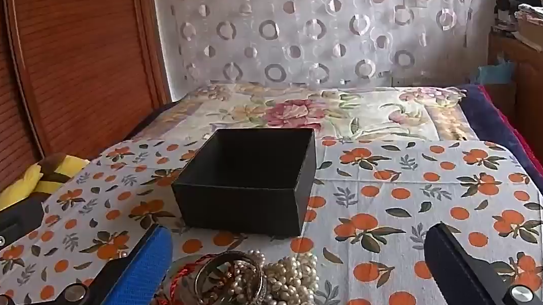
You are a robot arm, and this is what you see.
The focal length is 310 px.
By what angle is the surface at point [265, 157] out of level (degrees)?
78
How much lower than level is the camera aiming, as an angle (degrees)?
28
